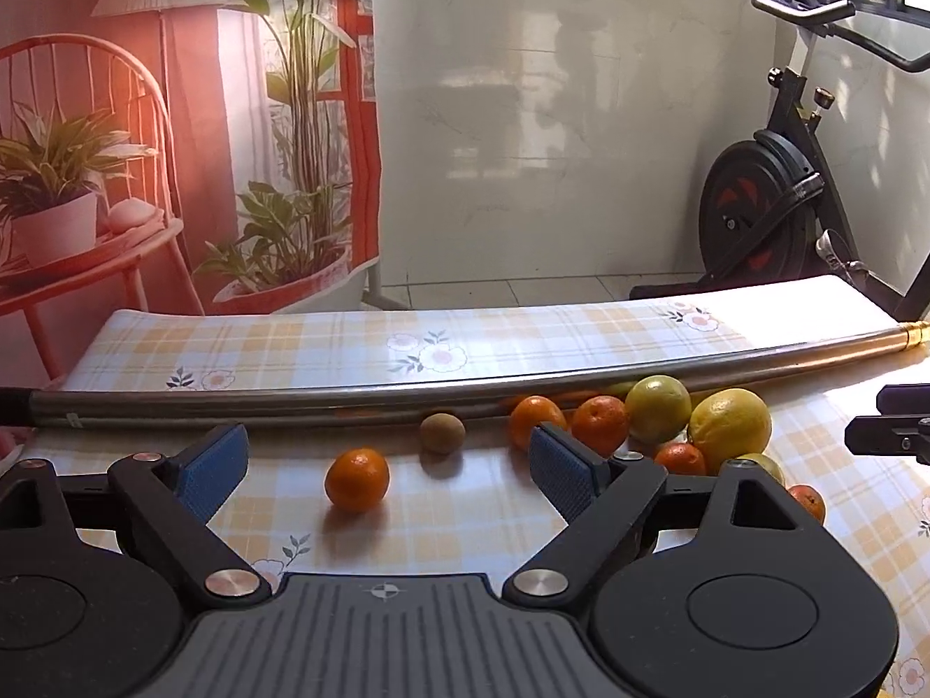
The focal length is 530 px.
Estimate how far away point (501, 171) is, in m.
1.39
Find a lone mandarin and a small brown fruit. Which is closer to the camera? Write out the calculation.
Lone mandarin: at (356, 480), depth ≈ 28.1 cm
Small brown fruit: at (442, 432), depth ≈ 32.6 cm
Comparison: 28.1 < 32.6
Closer: lone mandarin
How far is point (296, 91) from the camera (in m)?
0.93
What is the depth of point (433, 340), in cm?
45.1
